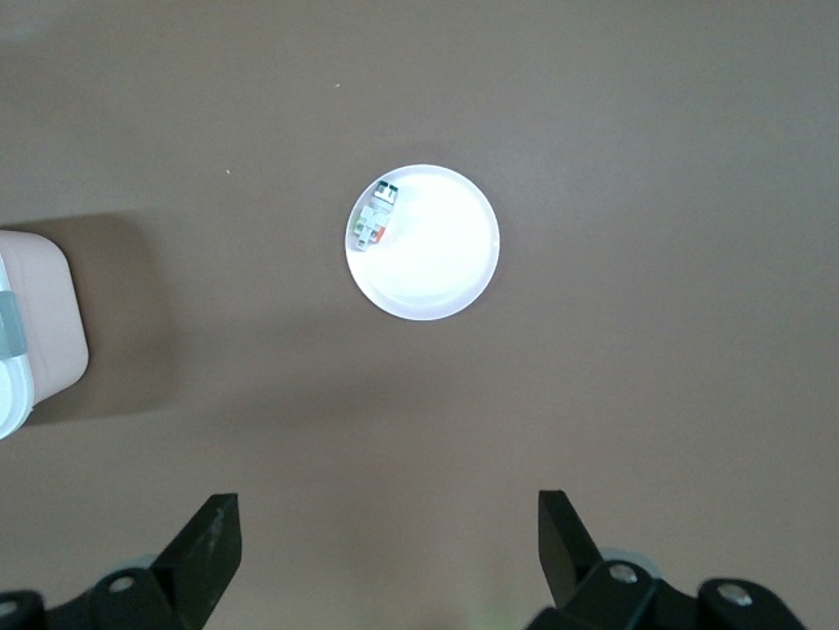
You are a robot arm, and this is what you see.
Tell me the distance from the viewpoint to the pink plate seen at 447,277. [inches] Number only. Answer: 24.6
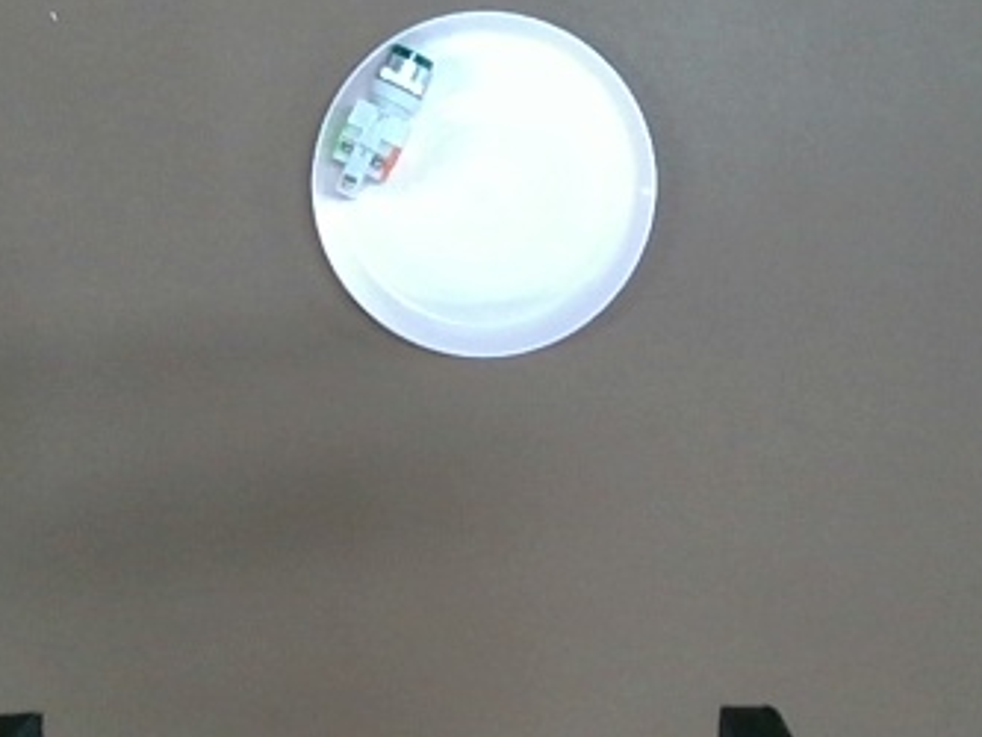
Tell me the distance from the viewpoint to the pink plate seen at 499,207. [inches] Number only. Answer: 24.6
